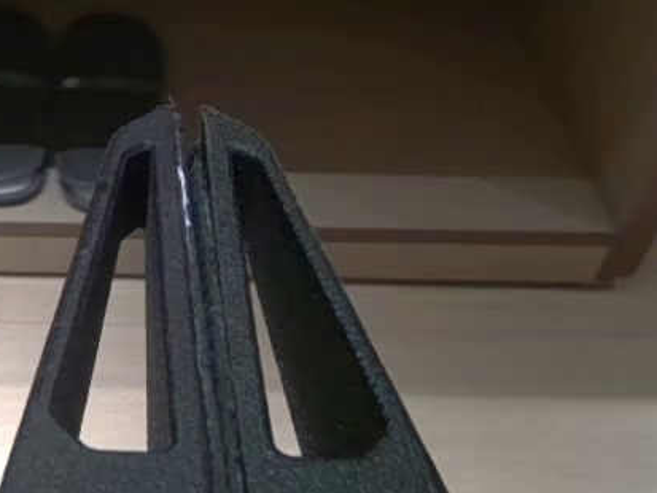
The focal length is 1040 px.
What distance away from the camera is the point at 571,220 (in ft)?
3.380

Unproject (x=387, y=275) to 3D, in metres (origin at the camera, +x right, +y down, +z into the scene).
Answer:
(0.050, 0.026, 1.023)

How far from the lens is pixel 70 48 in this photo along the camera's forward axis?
1.031 m

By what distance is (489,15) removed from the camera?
123.7 centimetres

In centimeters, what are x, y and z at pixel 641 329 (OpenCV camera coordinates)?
(28.2, 7.5, 105.5)

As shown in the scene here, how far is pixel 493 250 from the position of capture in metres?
1.016

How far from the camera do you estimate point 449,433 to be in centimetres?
92.9

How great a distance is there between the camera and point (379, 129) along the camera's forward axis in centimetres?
107.2

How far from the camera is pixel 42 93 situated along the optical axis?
0.972 m

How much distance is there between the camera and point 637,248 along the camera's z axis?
1049 millimetres

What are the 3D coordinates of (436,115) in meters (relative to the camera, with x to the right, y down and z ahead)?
(0.105, -0.137, 1.102)

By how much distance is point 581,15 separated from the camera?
3.579 feet
